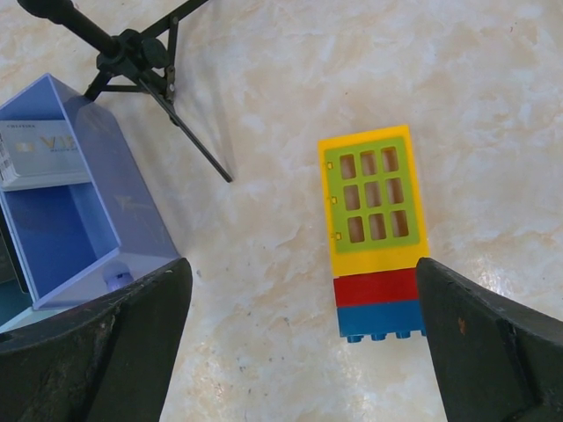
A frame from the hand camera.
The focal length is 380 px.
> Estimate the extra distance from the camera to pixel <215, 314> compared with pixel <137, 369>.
0.205 m
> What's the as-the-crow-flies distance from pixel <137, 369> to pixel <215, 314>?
0.210 m
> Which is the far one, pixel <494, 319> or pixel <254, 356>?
pixel <254, 356>
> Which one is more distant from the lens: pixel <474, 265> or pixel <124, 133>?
pixel <124, 133>
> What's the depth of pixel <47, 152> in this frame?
0.319 m
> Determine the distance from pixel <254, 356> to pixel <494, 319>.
0.237 m
